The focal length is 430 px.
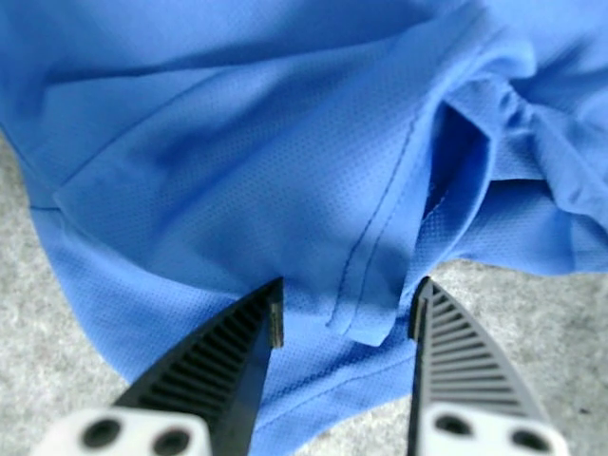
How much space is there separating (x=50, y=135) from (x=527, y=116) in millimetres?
138

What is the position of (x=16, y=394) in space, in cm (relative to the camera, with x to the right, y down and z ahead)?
(-10.4, 6.0, 15.6)

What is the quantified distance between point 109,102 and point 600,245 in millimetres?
161

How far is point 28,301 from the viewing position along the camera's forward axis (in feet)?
0.49

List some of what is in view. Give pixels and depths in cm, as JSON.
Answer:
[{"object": "blue fabric", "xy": [238, 171], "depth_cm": 12.1}]

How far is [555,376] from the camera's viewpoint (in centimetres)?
15.7

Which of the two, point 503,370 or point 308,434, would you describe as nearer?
point 503,370

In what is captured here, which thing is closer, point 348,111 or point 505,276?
point 348,111

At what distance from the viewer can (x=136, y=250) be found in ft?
0.43

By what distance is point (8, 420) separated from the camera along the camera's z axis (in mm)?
157

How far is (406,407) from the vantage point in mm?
158

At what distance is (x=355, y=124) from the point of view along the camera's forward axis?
107mm

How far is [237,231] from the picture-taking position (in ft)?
0.42

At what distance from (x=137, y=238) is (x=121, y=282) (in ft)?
0.06

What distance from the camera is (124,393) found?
0.08 metres

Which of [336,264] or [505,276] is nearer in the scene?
[336,264]

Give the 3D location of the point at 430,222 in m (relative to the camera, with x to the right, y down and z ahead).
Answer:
(0.039, -0.002, 0.130)

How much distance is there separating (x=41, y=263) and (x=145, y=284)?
0.04 metres
